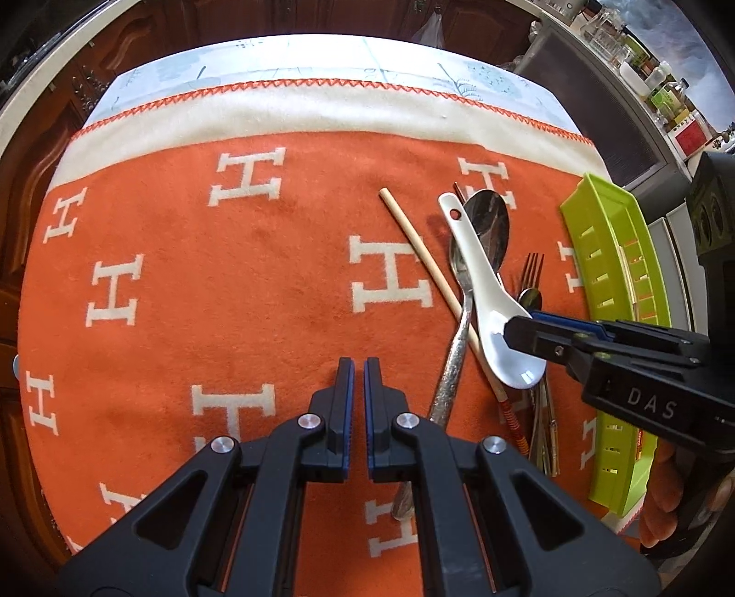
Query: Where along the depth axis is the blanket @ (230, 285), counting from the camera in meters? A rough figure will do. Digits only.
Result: 0.14
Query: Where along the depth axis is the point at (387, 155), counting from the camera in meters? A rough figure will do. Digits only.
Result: 0.18
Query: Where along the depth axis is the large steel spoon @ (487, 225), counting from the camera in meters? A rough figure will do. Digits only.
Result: 0.16
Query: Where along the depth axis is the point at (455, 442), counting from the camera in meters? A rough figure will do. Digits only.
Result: 0.07
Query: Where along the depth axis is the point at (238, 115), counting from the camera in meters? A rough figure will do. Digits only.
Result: 0.17
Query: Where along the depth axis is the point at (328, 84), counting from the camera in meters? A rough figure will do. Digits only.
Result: 0.20
